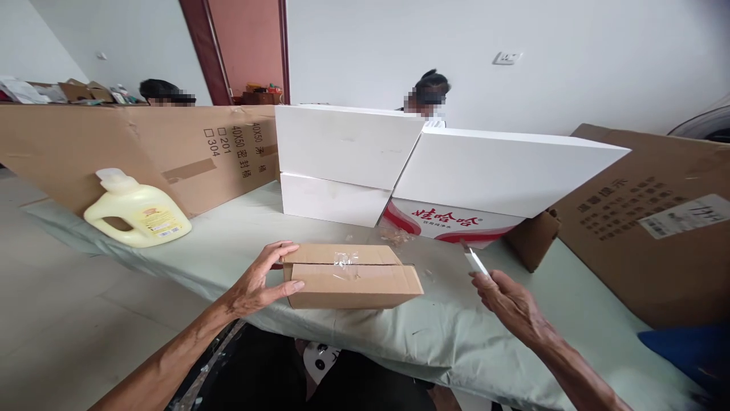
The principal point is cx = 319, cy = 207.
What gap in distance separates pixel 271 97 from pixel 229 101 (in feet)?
10.71

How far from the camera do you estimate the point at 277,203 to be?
0.75 meters

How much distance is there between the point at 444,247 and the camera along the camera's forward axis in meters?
0.58

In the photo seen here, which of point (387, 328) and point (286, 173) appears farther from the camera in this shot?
point (286, 173)

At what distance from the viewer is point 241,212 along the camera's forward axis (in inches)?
27.44

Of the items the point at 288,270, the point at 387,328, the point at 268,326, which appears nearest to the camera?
the point at 288,270

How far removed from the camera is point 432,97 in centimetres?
102.6

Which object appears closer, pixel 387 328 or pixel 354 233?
pixel 387 328

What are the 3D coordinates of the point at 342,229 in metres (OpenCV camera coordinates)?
(0.080, 0.105, 0.635)

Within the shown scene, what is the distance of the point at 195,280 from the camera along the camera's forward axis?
1.587ft

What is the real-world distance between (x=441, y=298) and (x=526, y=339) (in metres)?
0.21

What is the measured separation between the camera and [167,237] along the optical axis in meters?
0.53

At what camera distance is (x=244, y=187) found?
0.81 m

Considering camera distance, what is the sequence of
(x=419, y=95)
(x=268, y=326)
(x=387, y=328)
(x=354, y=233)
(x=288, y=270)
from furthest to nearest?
(x=419, y=95), (x=354, y=233), (x=268, y=326), (x=387, y=328), (x=288, y=270)

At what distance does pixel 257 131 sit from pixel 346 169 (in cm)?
45.8

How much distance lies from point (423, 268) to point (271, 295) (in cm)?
45.2

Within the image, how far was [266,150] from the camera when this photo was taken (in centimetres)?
79.5

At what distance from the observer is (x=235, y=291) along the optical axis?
0.27 m

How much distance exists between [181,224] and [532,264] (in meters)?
1.03

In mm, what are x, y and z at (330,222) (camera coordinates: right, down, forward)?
(40, 80, 669)

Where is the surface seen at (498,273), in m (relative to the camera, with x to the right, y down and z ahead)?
(0.305, 0.150, 0.306)

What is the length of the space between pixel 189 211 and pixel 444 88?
4.870 ft

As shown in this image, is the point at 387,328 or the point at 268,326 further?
the point at 268,326
